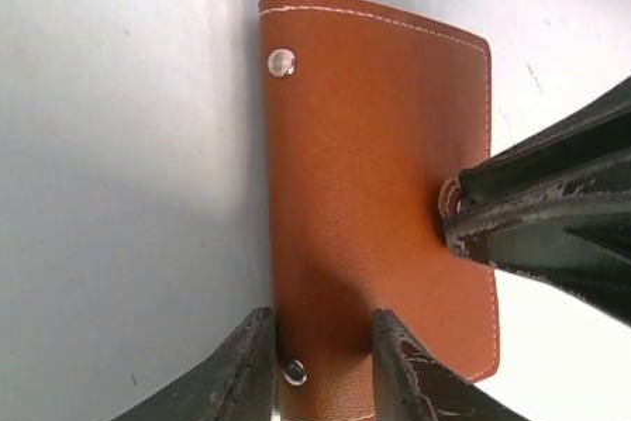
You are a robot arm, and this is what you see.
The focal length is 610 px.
Looking down the gripper's axis, how far ahead of the tips is the small metal snap at pixel (282,61) (m)? Format: JSON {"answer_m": 0.041}
In which direction and by how much should the end effector translate sideways to align with the small metal snap at pixel (282,61) (m)? Format: JSON Use signs: + is right. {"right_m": -0.009}
